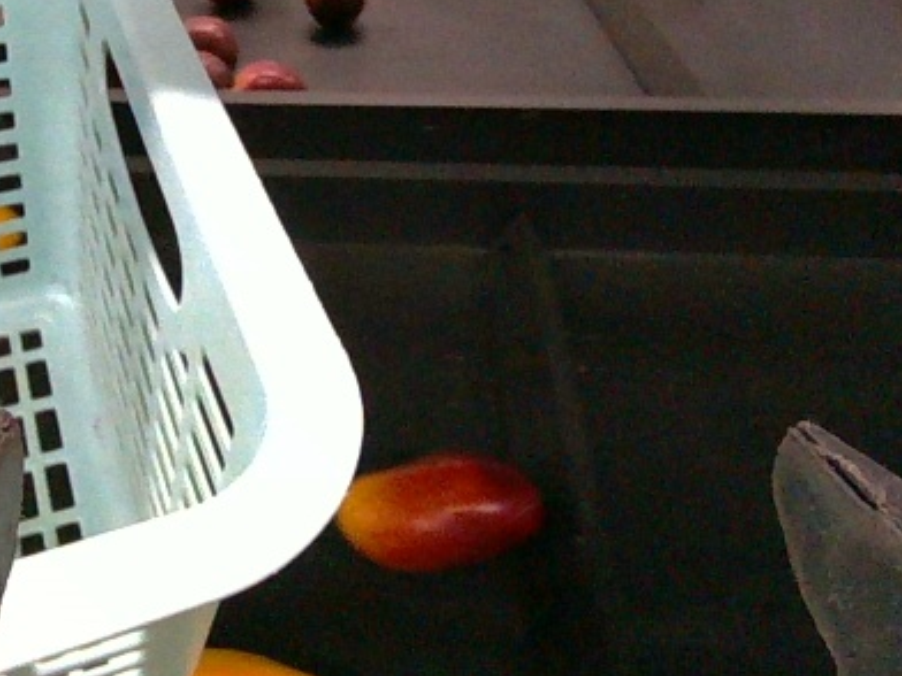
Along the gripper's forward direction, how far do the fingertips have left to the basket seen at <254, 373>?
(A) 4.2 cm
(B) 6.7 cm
(B)

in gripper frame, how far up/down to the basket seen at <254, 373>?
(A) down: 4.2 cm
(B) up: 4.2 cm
(A)

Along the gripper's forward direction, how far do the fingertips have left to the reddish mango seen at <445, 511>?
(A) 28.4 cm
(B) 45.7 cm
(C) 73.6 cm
(A)

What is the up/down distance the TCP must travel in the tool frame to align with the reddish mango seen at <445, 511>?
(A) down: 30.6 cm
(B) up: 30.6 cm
(A)

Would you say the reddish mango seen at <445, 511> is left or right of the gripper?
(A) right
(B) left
(A)

